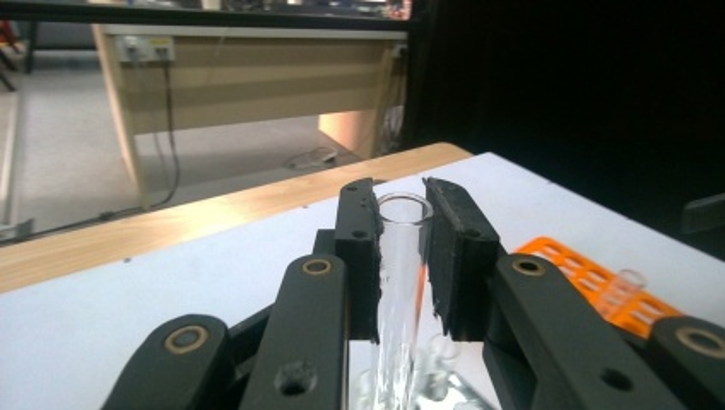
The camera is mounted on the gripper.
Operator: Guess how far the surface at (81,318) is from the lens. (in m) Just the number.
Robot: 0.30
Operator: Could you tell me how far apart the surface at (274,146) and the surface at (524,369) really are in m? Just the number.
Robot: 2.25
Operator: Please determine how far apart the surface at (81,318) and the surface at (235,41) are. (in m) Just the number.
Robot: 1.36
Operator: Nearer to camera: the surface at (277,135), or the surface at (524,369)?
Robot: surface at (524,369)
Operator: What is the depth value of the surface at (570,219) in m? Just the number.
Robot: 0.52
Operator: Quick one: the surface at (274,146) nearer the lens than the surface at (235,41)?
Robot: No
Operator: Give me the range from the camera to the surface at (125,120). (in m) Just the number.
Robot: 1.36
